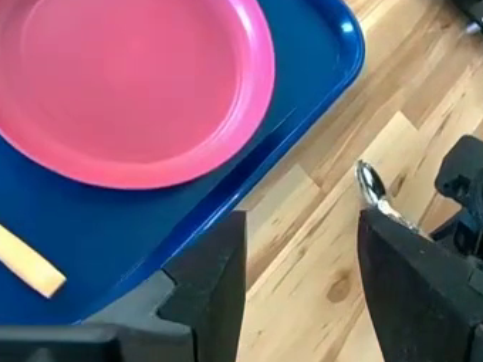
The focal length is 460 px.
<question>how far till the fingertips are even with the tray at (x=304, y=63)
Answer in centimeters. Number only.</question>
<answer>39.4</answer>
